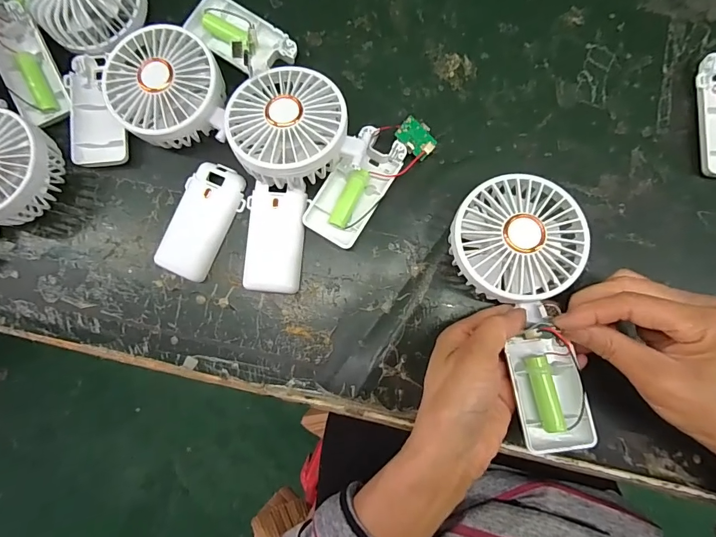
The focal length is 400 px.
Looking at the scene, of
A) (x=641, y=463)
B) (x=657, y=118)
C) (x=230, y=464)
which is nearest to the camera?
(x=641, y=463)

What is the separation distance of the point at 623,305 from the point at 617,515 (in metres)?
0.237

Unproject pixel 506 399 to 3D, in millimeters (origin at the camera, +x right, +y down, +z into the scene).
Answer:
(100, 89, 279)

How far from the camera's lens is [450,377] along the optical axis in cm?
24.8

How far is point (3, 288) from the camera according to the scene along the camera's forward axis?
12.75 inches

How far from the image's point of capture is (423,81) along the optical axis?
1.106 feet

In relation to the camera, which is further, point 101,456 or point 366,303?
point 101,456

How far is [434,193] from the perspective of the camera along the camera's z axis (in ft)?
1.064

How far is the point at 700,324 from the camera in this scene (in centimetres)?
22.2

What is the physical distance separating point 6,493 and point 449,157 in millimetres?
1443

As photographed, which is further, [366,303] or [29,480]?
[29,480]

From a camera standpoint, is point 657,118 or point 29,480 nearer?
point 657,118

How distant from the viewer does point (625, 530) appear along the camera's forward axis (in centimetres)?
35.9

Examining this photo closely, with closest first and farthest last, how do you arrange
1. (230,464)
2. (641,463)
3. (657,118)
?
(641,463), (657,118), (230,464)

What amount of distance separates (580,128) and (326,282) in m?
0.237

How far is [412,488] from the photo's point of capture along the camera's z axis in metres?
0.242

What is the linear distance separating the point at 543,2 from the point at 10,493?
1.558m

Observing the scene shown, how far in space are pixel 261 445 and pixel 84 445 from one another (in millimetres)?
540

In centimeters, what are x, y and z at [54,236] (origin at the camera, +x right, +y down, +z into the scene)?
(-25.9, -2.8, 32.9)

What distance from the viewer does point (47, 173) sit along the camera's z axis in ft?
1.016

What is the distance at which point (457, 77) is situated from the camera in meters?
0.337

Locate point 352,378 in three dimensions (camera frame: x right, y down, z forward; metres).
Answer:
(-0.005, 0.083, 0.305)

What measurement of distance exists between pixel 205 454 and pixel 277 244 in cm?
93.6
